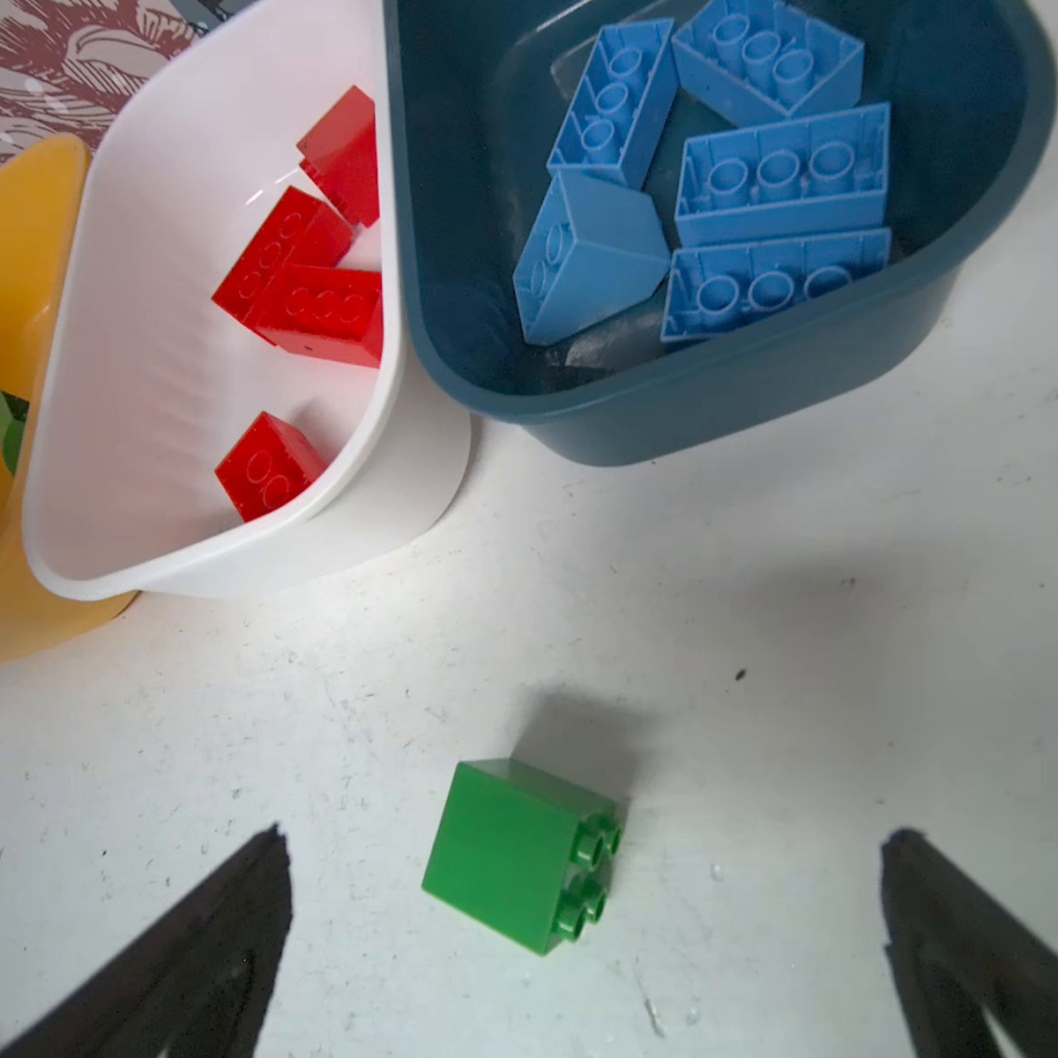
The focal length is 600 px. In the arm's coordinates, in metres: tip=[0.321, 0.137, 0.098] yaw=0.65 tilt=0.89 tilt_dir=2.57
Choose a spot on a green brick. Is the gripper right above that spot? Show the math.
Green brick: pixel (521, 856)
Where the gripper would land: (698, 812)
Gap right in the image ≈ -0.039 m
Gap up in the image ≈ -0.008 m
Image right, in the arm's axes = (cos(yaw), sin(yaw)) = (cos(0.65), sin(0.65)) = (0.796, 0.605)
Image up, in the arm's axes = (-sin(yaw), cos(yaw)) = (-0.605, 0.796)
Move = gap right * image right + gap up * image up = -0.039 * (0.796, 0.605) + (-0.008) * (-0.605, 0.796) = (-0.026, -0.030) m
New position = tip + move = (0.321, 0.137) + (-0.026, -0.030) = (0.295, 0.107) m
Distance to move = sqrt((-0.026)^2 + (-0.030)^2) = 0.040 m
Lined up (within 0.02 m)? 0.040 >= 0.02, so no
